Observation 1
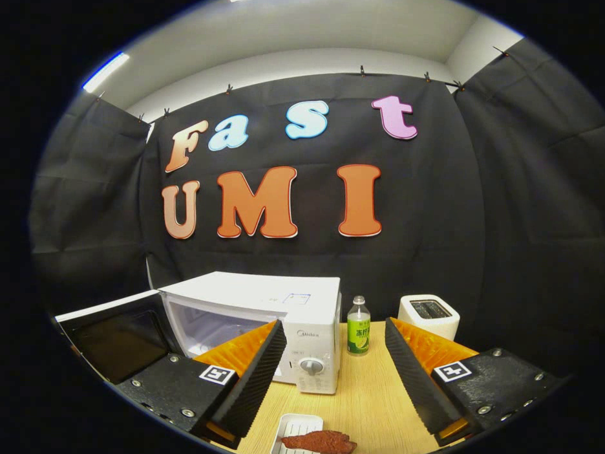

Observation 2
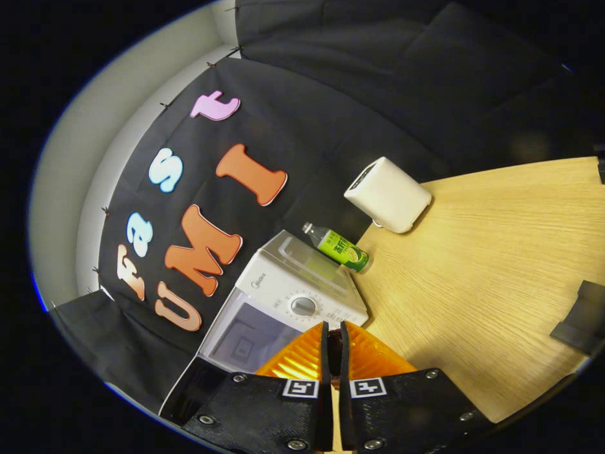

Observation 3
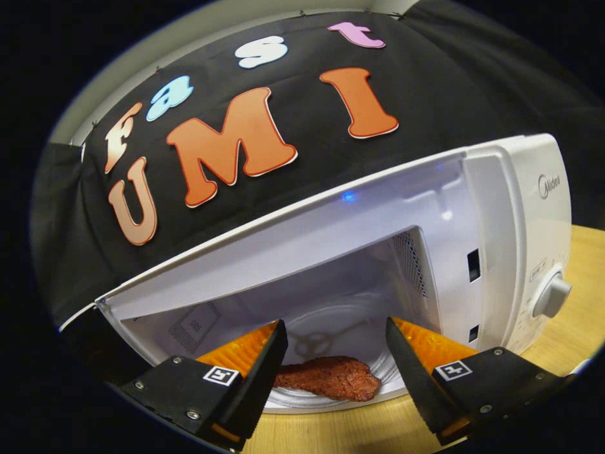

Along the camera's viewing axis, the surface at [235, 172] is 49.6 cm out.
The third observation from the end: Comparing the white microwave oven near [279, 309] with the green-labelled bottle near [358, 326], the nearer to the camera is the white microwave oven.
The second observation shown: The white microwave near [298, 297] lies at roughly 30.3 cm from the camera.
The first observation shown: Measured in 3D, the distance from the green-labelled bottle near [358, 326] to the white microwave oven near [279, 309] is 24.3 cm.
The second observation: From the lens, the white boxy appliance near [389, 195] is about 37.5 cm away.
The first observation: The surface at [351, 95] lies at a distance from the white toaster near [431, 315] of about 99.9 cm.
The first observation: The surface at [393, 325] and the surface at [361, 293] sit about 62.1 cm from each other.
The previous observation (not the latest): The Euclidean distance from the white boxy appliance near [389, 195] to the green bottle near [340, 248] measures 19.2 cm.
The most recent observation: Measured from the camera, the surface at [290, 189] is 49.5 cm away.
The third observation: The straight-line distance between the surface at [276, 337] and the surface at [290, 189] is 41.7 cm.
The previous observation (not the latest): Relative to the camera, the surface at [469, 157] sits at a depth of 53.3 cm.
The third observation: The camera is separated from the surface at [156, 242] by 54.7 cm.
